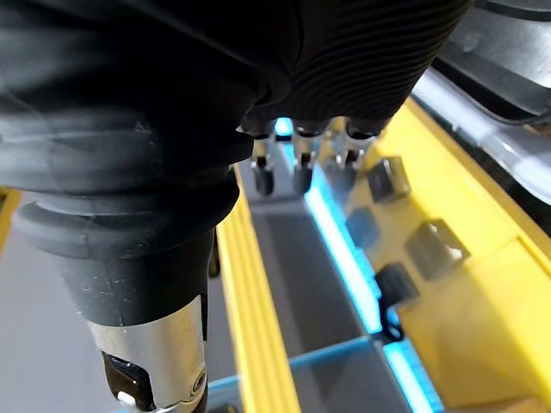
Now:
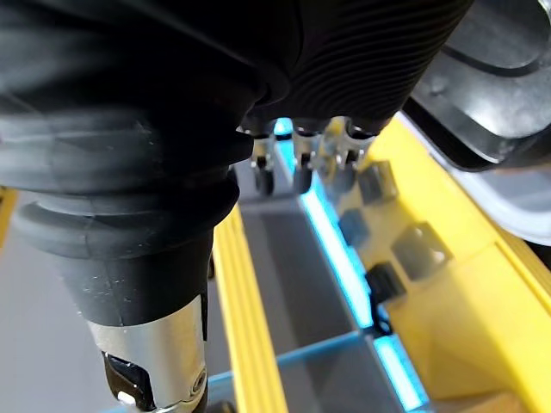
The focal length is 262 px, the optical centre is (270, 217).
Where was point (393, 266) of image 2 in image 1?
[404, 266]
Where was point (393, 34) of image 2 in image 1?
on the gripper
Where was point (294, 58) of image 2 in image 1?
on the gripper
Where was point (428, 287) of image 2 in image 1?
[443, 288]
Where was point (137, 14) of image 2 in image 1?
on the gripper
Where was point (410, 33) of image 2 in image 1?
on the gripper
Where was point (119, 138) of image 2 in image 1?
on the gripper
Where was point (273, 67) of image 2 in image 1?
on the gripper
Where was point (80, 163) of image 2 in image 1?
on the gripper
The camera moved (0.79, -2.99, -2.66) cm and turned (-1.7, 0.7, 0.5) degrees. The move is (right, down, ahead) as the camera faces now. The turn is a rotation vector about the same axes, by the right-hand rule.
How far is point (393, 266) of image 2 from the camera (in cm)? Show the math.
Match in image 1: (404, 266)
Lens distortion: small
Corrected for the turn = (404, 266) rotated by (1.7, -0.7, -0.5) degrees = (400, 257)
Disparity in y = 257 − 266 = -9 px, too small to triangulate
Depth ≈ 75.7 cm
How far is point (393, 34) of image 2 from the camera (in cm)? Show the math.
Match in image 1: it moves with the camera, so can't triangulate
Depth ≈ 6.5 cm
